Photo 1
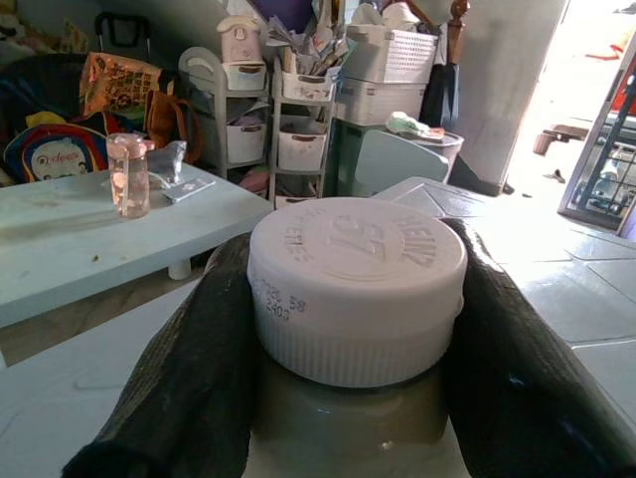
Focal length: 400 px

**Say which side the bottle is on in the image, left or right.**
left

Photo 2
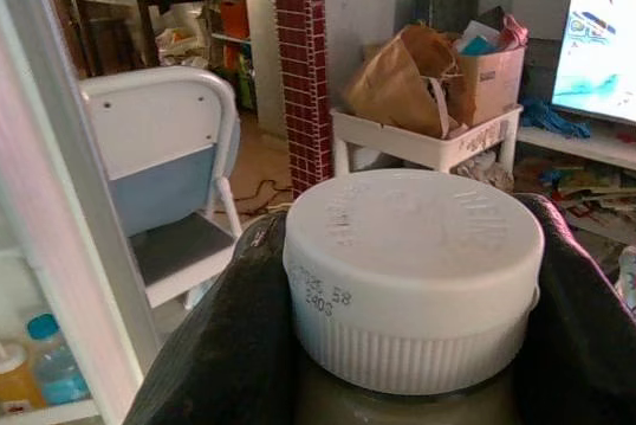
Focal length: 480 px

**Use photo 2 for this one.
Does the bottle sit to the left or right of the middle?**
left

